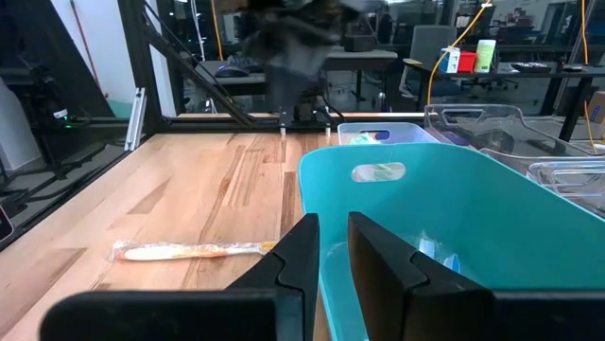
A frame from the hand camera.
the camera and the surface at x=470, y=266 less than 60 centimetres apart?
Yes

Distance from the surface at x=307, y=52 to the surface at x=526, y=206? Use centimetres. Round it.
24 centimetres

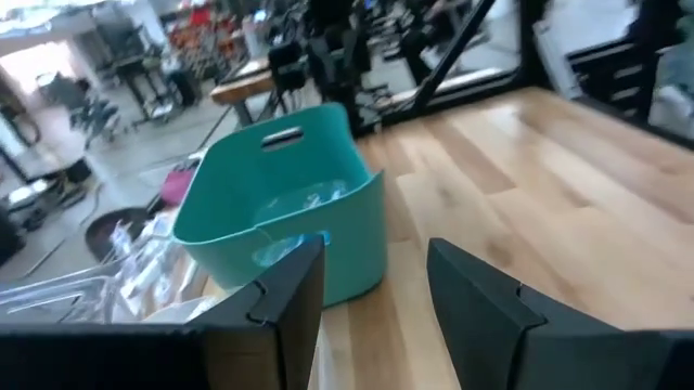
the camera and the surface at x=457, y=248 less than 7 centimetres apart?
No

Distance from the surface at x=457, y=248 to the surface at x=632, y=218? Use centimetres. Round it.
34 centimetres

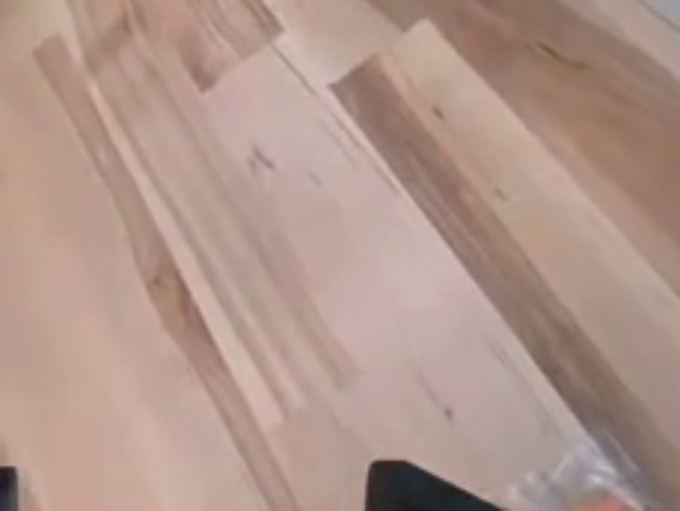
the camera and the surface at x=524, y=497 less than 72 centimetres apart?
Yes

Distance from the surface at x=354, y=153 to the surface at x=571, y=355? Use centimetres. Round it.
11 centimetres

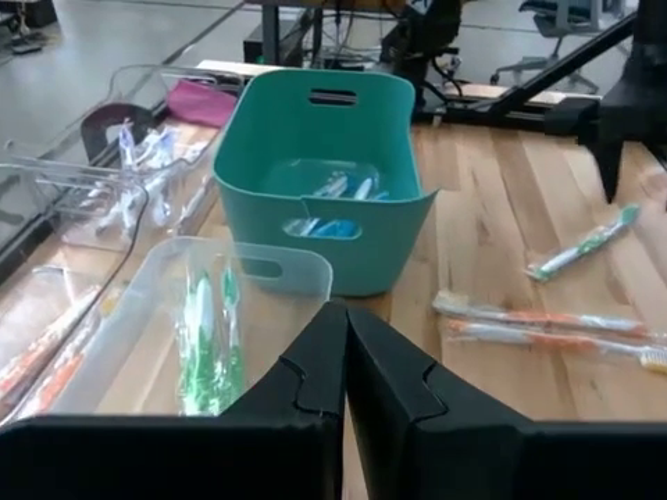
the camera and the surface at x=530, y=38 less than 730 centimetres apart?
Yes

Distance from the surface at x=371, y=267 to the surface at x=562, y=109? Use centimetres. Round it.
29 centimetres

